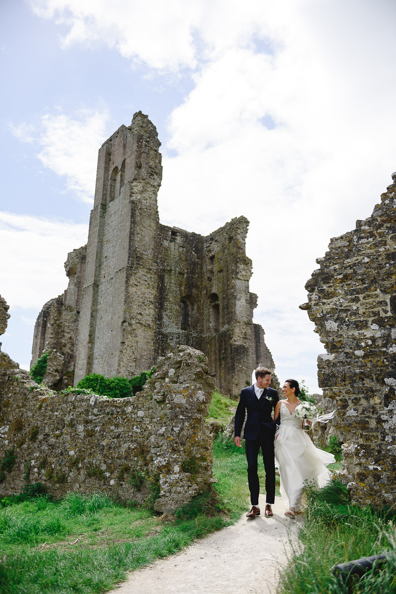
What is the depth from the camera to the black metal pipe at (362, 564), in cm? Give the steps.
Edges: (333, 572), (386, 558)
Actual size parallel to the image plane ≈ 35.3 cm
Size in pixels = √((386 - 333)² + (572 - 558)²) = 55 px
Focal length ≈ 420 px
Distance from the camera = focal length × actual size / size in pixels = 420 × 35.3 / 55 = 269.6 cm
